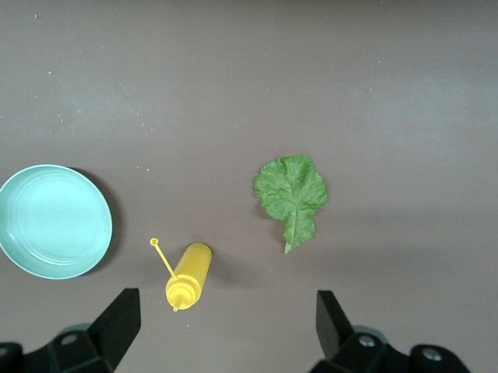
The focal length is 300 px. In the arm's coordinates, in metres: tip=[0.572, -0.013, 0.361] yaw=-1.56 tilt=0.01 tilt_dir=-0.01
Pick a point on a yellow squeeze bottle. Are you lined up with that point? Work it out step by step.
Yellow squeeze bottle: pixel (184, 287)
Spot straight below the gripper: (242, 200)
Error right in the image: about -0.074 m
Error up in the image: about -0.090 m
Image right, in the arm's axes = (cos(yaw), sin(yaw)) = (cos(-1.56), sin(-1.56)) = (0.011, -1.000)
Image up, in the arm's axes = (-sin(yaw), cos(yaw)) = (1.000, 0.011)
Move = error right * image right + error up * image up = -0.074 * (0.011, -1.000) + (-0.090) * (1.000, 0.011) = (-0.091, 0.073) m
Goal = tip + move = (0.572, -0.013) + (-0.091, 0.073) = (0.481, 0.060) m
Distance to move = sqrt((-0.091)^2 + 0.073^2) = 0.117 m
Lined up (within 0.02 m)? 0.117 >= 0.02, so no
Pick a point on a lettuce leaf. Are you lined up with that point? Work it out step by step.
Lettuce leaf: pixel (289, 186)
Spot straight below the gripper: (242, 200)
Error right in the image: about 0.080 m
Error up in the image: about 0.024 m
Image right, in the arm's axes = (cos(yaw), sin(yaw)) = (cos(-1.56), sin(-1.56)) = (0.011, -1.000)
Image up, in the arm's axes = (-sin(yaw), cos(yaw)) = (1.000, 0.011)
Move = error right * image right + error up * image up = 0.080 * (0.011, -1.000) + 0.024 * (1.000, 0.011) = (0.025, -0.080) m
Goal = tip + move = (0.572, -0.013) + (0.025, -0.080) = (0.597, -0.093) m
Distance to move = sqrt(0.025^2 + (-0.080)^2) = 0.084 m
Lined up (within 0.02 m)? 0.084 >= 0.02, so no
